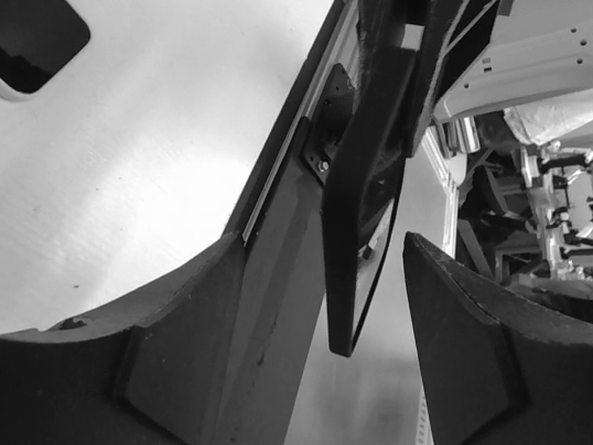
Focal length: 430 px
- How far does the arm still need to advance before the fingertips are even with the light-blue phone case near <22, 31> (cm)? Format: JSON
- {"result_cm": 15.6}
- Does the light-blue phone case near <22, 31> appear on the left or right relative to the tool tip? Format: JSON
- {"result": "left"}
